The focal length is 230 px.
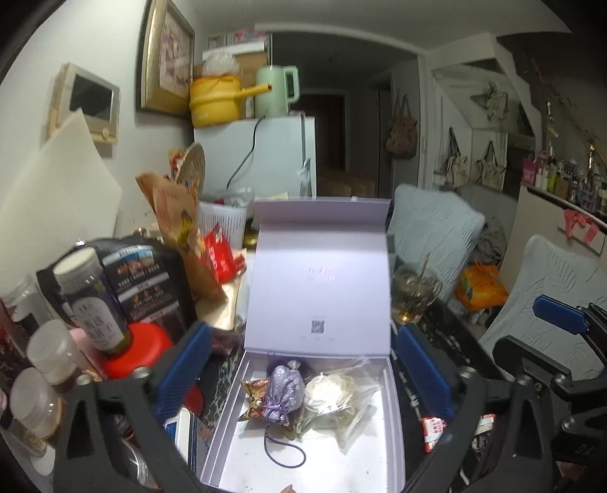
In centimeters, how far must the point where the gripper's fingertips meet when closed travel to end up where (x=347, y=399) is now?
20.7

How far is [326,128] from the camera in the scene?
11.111 ft

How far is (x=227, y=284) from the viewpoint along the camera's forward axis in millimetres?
430

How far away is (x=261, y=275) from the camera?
1.240 ft

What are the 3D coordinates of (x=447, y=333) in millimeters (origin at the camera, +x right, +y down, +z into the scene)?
(308, 163, 404)

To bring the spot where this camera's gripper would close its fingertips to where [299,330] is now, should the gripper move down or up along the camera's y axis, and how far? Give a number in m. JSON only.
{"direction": "down", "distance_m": 0.077}

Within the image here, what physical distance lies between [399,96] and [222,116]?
1960 mm

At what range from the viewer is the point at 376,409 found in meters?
0.280

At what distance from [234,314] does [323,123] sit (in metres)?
3.759

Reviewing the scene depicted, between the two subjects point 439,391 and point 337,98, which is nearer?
point 439,391

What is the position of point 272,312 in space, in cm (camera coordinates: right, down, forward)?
(-4.5, 8.7, 35.3)

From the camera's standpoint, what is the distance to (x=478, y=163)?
5.512ft

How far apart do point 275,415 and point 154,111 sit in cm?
85.6

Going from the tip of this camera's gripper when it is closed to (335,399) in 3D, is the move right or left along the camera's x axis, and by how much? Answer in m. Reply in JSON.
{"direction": "right", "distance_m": 0.044}

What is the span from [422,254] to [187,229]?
71.2cm

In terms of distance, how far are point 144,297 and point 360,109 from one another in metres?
3.637

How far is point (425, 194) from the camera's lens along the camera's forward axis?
780 millimetres

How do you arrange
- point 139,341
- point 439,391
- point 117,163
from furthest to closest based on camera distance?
point 117,163 > point 139,341 > point 439,391

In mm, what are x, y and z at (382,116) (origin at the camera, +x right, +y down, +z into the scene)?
(1056, -1834, 2512)

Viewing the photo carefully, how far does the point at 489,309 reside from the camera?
1.240 metres

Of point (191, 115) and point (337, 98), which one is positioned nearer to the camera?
point (191, 115)

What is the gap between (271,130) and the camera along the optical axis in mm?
842

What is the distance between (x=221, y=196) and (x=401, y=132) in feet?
6.611

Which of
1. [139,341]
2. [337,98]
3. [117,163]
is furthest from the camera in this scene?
[337,98]

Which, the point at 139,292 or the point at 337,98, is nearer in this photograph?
the point at 139,292

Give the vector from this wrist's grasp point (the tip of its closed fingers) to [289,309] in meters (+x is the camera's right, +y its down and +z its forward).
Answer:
(-0.020, 0.047, 0.221)

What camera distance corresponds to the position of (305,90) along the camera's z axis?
9.904 ft
